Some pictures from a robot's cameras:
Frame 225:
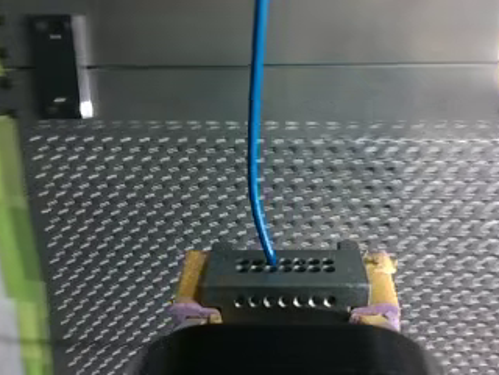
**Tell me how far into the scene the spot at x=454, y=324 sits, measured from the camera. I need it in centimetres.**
49.7 cm, roughly.

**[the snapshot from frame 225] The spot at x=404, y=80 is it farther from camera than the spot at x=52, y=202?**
Nope

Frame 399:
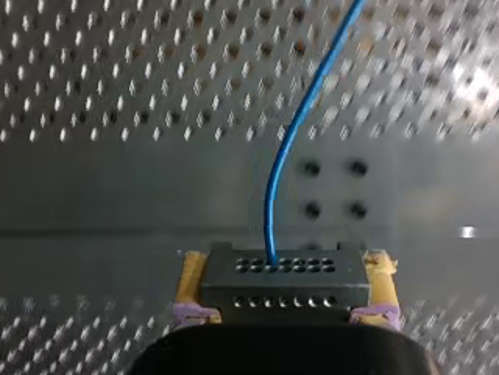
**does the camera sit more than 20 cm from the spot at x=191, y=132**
Yep

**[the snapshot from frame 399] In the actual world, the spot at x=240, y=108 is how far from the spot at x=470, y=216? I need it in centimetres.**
Somewhere around 16.4 cm.

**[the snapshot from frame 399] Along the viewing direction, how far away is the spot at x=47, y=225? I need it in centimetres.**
I'd say 33.0 cm.

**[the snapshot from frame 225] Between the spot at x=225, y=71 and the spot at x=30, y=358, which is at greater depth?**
The spot at x=30, y=358 is the more distant one.

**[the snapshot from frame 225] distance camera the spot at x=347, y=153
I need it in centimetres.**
Estimated at 46.1 cm.

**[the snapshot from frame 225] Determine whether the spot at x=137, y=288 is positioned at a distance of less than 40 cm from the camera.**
Nope

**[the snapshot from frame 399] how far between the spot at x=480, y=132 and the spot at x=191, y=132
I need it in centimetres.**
Close to 18.1 cm.

